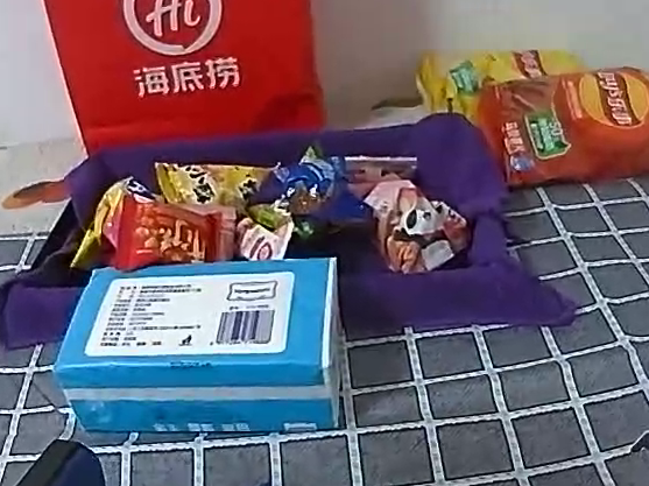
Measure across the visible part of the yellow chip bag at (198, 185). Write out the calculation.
Physical size: about 7.4 cm
Edges: (157, 184), (257, 187)
Apparent size = sqrt((257 - 157)^2 + (187 - 184)^2) = 100 px
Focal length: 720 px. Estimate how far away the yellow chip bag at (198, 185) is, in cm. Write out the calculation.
Distance from the camera = focal length * physical size / apparent size = 720 * 7.4 / 100 = 53.3 cm
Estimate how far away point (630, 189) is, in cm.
57.8
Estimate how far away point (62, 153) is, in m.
0.694
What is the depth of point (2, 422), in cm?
39.6
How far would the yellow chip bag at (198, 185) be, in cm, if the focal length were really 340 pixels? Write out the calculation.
Distance from the camera = focal length * physical size / apparent size = 340 * 7.4 / 100 = 25.2 cm
